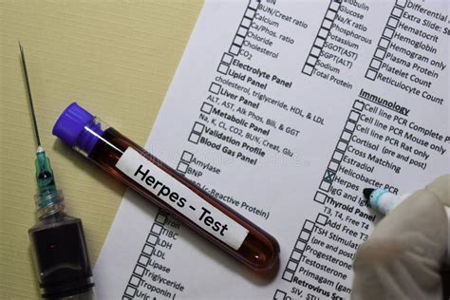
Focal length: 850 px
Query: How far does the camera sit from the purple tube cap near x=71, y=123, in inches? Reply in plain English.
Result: From the viewpoint of this photo, the purple tube cap near x=71, y=123 is 11.1 inches away.
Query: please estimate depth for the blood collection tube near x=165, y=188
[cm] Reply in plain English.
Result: The range from the camera to the blood collection tube near x=165, y=188 is 28.0 centimetres.
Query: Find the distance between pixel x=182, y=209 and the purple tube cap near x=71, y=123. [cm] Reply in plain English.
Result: The purple tube cap near x=71, y=123 lies at a distance from pixel x=182, y=209 of about 4.7 centimetres.
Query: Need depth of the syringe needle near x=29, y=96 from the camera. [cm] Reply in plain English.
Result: The syringe needle near x=29, y=96 has a depth from the camera of 29.2 centimetres.
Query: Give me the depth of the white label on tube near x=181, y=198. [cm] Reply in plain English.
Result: In camera coordinates, the white label on tube near x=181, y=198 has a depth of 28.0 centimetres.
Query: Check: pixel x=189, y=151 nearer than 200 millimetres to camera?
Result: No
